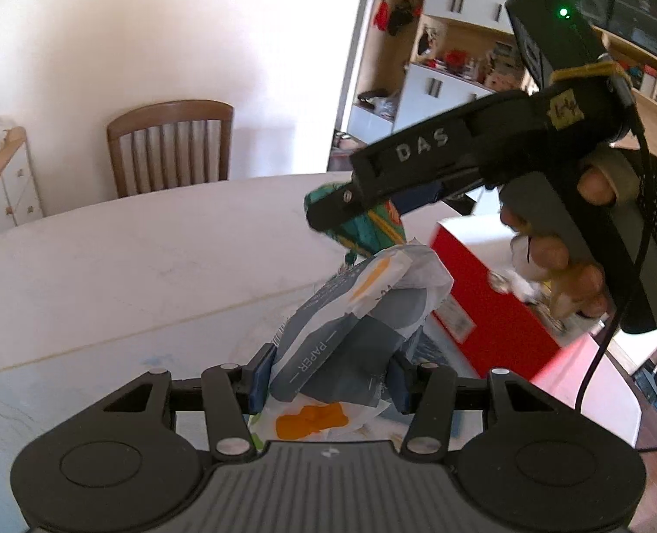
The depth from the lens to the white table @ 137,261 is 15.2 inches.
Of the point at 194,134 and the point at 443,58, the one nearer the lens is the point at 194,134.
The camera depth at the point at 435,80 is 82.7 inches.
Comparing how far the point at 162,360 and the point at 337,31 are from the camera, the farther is the point at 337,31.
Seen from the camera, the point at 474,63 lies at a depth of 80.6 inches.
